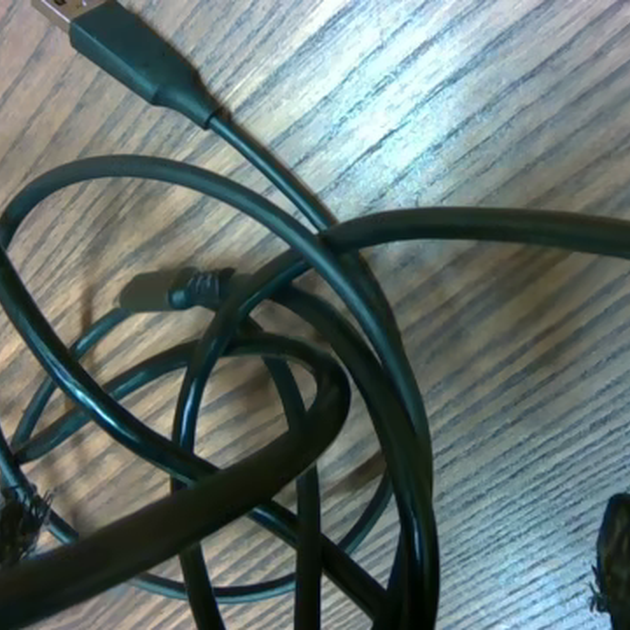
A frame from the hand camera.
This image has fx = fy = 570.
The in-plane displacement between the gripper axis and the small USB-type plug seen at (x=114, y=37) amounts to 0.05 metres left and 0.07 metres up.
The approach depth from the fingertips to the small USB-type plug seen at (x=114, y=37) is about 0.08 metres.
